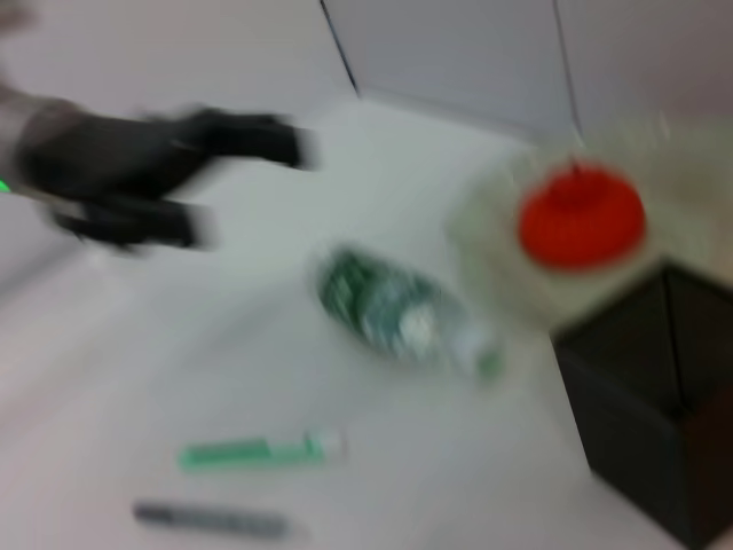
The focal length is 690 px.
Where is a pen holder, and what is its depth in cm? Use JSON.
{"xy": [647, 363], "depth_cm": 28.9}
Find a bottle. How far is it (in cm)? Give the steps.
Location: (391, 306)
Edge pixels: (390, 353), (422, 277)
Size in the image = √((422 − 390)² + (353 − 277)²) = 82 px
Actual size ≈ 5.6 cm
Depth = focal length × actual size ÷ size in the image = 690 × 5.6 ÷ 82 = 47.1 cm
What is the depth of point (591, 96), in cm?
58.0
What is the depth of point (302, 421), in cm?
47.9
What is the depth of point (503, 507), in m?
0.375
